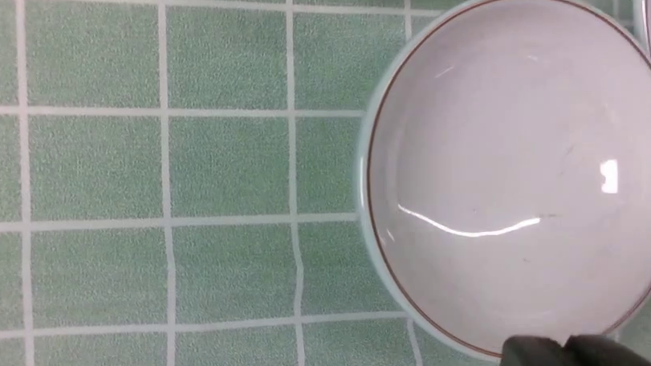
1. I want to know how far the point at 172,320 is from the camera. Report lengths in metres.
About 0.257 m from the camera.
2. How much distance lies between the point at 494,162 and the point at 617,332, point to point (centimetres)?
Around 9.6 cm, point to point.
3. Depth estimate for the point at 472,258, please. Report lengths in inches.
It's 11.7 in away.
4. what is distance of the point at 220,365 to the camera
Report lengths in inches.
Close to 10.4 in.
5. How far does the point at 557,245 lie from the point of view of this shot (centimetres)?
Around 30.1 cm.
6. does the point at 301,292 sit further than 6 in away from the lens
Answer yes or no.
Yes
